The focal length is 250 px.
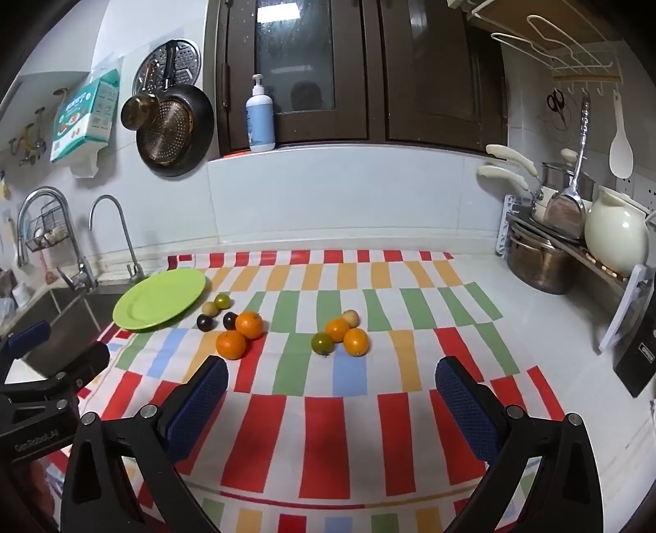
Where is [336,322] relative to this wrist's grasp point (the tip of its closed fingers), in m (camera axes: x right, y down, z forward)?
(0.005, 0.017, 0.203)

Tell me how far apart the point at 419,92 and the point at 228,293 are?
2.047ft

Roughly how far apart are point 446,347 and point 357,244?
12.69 inches

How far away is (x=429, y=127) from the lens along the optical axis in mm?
497

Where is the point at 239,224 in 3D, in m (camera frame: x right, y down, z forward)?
(-0.216, -0.136, 0.555)

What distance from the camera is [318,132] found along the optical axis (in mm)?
513

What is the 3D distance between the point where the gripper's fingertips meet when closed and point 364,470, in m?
0.145

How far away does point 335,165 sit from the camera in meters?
0.494

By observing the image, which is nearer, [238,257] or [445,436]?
[445,436]

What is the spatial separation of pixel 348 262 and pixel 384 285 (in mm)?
118

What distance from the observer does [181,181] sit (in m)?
0.492

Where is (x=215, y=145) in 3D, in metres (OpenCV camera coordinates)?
(-0.279, -0.328, 0.495)

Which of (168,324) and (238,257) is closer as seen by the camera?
(168,324)

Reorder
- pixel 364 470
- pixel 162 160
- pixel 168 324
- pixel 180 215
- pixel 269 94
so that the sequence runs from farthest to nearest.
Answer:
1. pixel 180 215
2. pixel 269 94
3. pixel 162 160
4. pixel 168 324
5. pixel 364 470

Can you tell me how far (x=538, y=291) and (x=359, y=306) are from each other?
40.5 cm

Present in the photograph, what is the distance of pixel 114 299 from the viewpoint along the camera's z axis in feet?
1.563

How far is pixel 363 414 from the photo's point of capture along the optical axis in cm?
23.6

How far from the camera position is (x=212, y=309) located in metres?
0.381

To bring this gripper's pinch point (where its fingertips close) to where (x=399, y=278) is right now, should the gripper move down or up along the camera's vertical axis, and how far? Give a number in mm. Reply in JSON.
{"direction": "up", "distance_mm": 44}

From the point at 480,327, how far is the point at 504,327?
4.5cm

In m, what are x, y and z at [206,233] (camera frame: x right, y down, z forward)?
(-0.311, -0.122, 0.563)

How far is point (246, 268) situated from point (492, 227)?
62.3 centimetres

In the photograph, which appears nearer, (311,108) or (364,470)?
(364,470)

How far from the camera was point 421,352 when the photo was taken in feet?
1.016

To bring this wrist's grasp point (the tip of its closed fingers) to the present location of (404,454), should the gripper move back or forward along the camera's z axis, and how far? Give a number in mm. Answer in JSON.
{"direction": "forward", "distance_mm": 60}

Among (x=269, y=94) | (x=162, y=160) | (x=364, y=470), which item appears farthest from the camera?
(x=269, y=94)

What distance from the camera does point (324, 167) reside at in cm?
49.6
